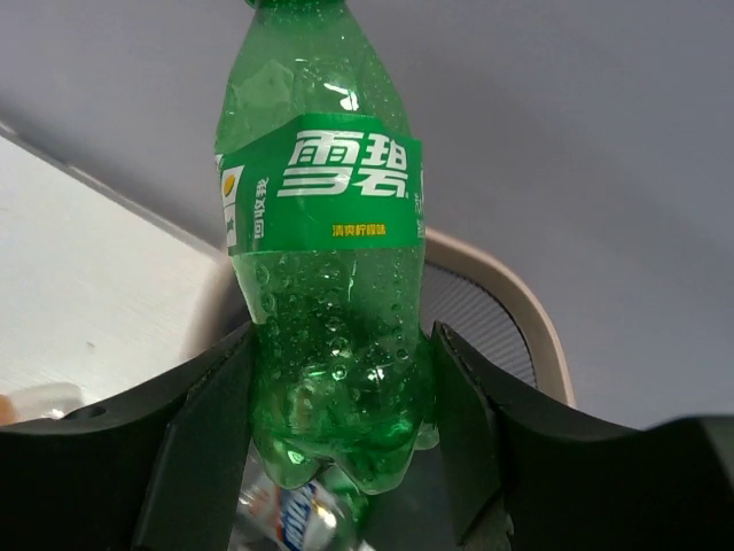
from the fingertips, is the green bottle located at (x=327, y=287) under 2 centimeters away
A. Yes
B. No
B

